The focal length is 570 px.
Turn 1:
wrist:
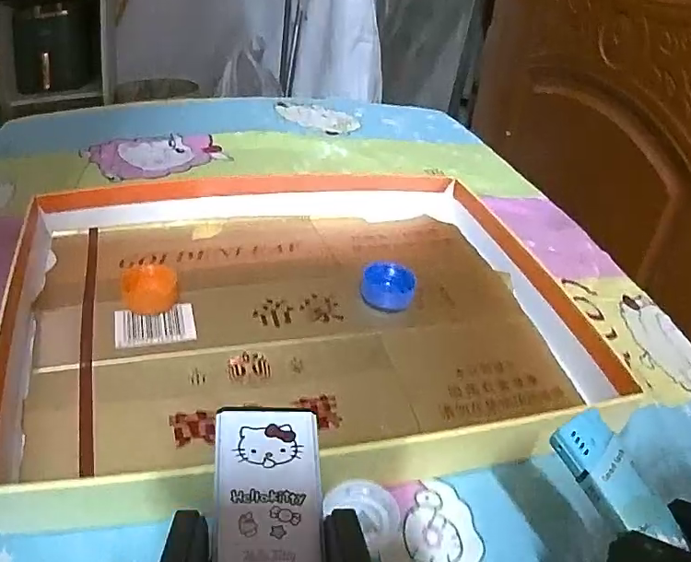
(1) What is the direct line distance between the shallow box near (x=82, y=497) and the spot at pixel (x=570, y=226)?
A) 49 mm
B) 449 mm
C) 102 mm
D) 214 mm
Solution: B)
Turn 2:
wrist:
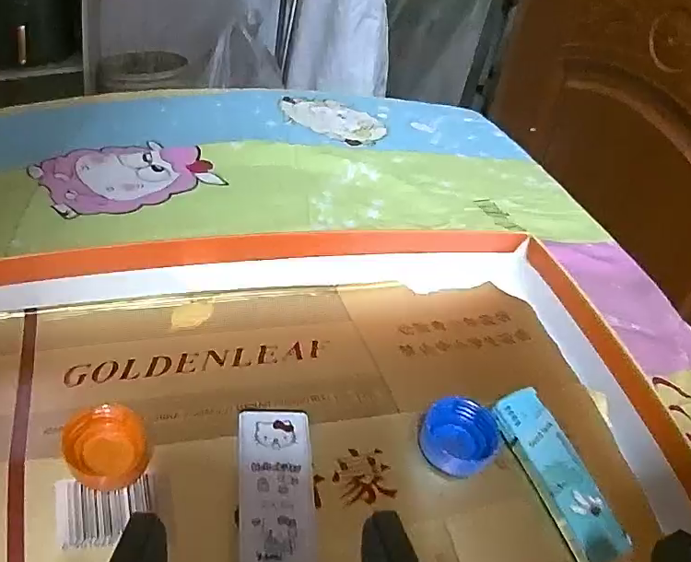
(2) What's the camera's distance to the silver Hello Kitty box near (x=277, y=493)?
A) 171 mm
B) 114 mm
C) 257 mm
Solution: A)
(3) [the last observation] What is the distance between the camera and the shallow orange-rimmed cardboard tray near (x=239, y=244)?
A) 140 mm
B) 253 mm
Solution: B)
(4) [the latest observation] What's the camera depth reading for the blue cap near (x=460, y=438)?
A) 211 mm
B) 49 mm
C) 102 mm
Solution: A)
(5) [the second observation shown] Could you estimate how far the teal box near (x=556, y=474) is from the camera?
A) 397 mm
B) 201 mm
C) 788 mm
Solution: B)
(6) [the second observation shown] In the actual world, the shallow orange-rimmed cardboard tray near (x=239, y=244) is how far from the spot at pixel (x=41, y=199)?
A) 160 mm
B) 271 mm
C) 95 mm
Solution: A)
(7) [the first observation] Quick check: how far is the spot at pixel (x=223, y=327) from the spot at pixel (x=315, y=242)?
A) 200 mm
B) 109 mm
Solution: B)
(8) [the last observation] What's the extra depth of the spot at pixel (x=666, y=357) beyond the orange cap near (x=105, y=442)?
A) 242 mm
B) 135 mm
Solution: B)
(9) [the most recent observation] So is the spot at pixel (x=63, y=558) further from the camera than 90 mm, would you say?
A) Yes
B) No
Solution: A)
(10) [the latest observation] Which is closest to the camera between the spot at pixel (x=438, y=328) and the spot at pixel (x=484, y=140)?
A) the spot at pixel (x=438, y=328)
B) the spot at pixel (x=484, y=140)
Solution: A)
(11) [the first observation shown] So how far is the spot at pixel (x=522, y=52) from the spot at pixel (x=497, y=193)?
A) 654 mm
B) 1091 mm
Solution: A)
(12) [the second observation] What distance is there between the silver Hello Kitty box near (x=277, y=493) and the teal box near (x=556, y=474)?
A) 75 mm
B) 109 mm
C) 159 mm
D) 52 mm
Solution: B)
